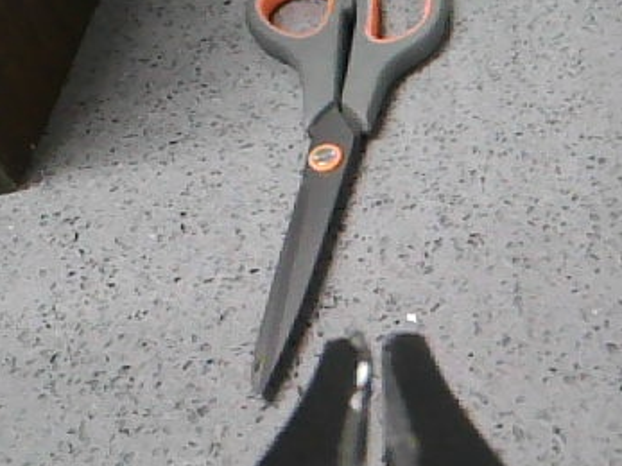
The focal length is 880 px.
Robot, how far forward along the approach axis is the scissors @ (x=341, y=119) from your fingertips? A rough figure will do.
0.18 m.
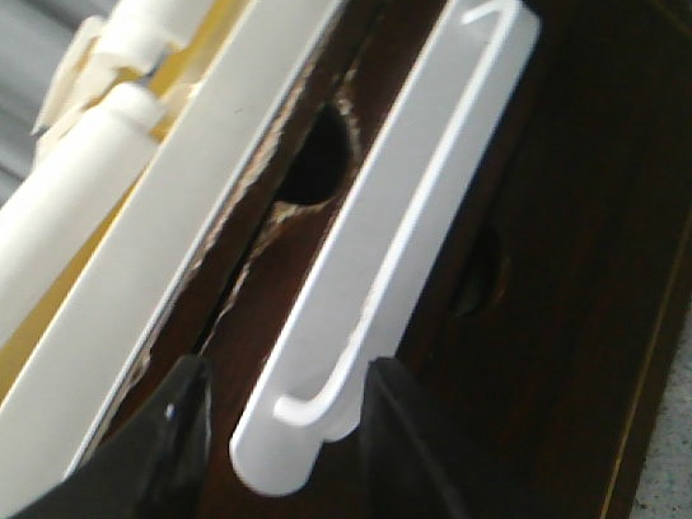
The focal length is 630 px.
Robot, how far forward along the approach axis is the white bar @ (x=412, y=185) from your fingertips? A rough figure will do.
0.10 m.
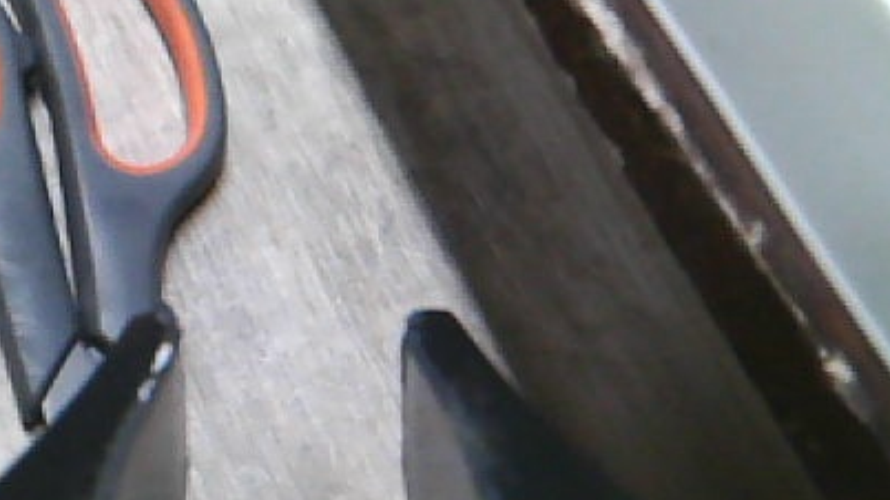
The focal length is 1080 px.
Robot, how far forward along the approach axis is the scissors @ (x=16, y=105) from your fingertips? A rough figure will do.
0.08 m.
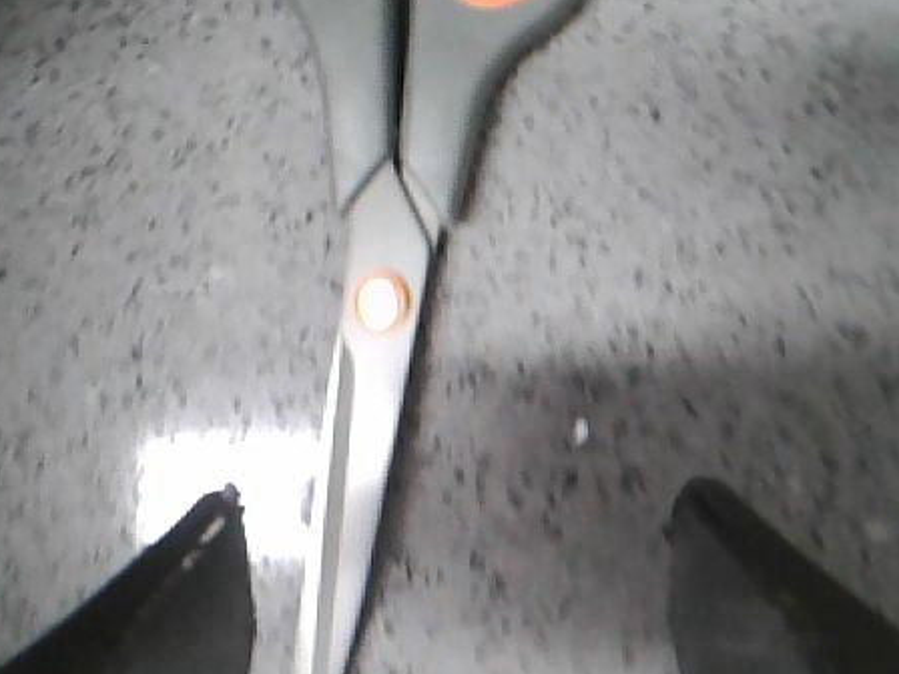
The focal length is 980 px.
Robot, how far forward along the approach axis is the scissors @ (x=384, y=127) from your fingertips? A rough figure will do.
0.08 m.
